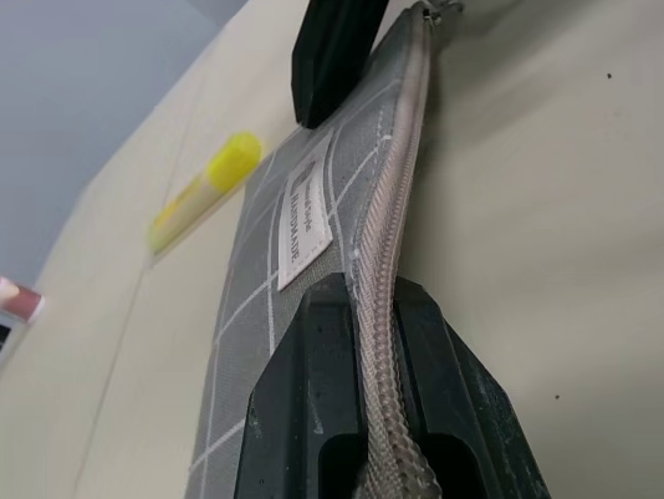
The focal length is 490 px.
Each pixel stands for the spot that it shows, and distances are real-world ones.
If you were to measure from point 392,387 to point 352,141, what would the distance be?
98 millimetres

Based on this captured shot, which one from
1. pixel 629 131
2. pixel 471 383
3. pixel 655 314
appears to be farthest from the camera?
pixel 629 131

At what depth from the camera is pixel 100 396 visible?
0.296 metres

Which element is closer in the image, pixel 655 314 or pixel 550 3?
pixel 655 314

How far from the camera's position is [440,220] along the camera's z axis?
14.9 centimetres

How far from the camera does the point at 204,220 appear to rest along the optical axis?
32.1 cm

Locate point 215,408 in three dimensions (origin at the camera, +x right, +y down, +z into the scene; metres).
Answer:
(-0.034, 0.046, 0.140)

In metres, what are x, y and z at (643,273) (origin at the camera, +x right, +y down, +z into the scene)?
(0.065, 0.005, 0.104)

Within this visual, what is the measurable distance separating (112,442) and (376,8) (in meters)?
0.245

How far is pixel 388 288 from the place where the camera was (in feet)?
0.251

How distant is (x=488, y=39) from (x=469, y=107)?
3.6 cm

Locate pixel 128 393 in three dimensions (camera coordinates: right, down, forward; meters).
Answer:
(-0.114, 0.081, 0.268)

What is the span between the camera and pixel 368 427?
61 millimetres

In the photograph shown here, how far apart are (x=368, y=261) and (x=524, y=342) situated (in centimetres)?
5.3

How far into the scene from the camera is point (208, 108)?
48.3cm

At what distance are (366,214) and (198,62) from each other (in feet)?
2.092

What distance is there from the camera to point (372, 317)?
0.072 m

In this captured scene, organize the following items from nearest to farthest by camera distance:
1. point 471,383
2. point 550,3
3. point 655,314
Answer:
point 471,383, point 655,314, point 550,3

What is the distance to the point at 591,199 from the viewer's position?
12.0 cm

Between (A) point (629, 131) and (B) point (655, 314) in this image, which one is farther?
(A) point (629, 131)

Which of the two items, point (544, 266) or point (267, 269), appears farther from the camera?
point (267, 269)

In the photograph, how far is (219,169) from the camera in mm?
308

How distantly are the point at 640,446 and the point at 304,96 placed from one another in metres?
0.170
